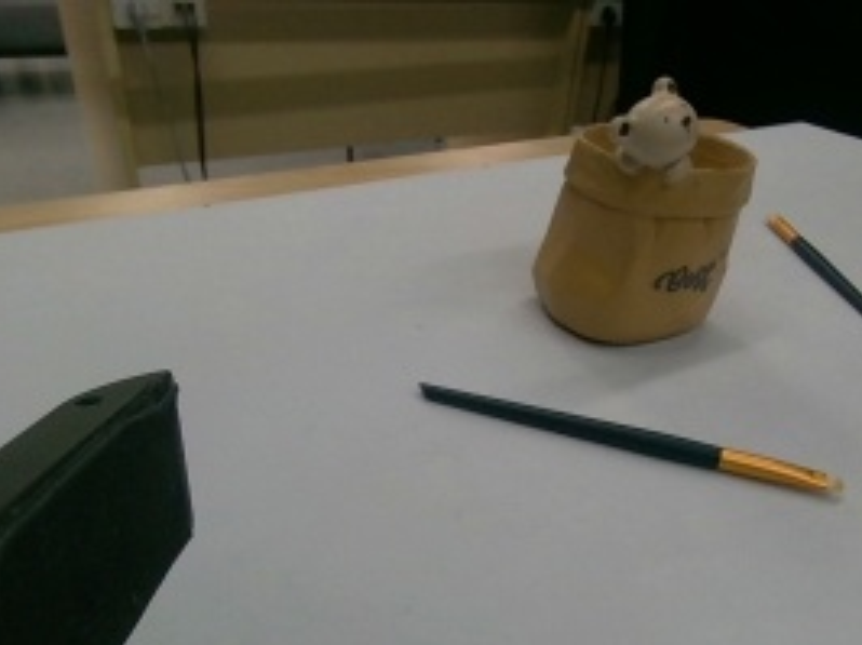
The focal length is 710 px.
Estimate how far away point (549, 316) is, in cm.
32.7
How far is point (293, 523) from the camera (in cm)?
20.9
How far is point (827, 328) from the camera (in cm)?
33.9
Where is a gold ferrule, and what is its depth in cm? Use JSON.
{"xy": [740, 461], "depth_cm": 24.0}
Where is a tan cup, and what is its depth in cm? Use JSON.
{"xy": [630, 267], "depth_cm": 28.4}
